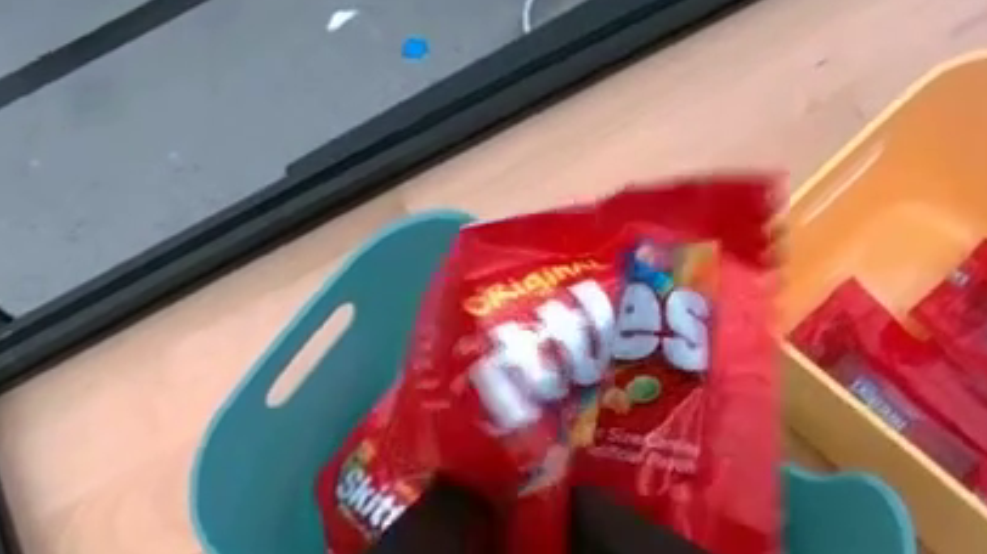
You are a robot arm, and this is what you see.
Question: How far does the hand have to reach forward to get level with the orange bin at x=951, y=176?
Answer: 22.7 cm

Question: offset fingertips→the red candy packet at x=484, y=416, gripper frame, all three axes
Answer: 0.6 cm to the left; 2.0 cm up; 1.1 cm back

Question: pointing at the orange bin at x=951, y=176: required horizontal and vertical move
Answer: 19.1 cm to the right; 2.8 cm up

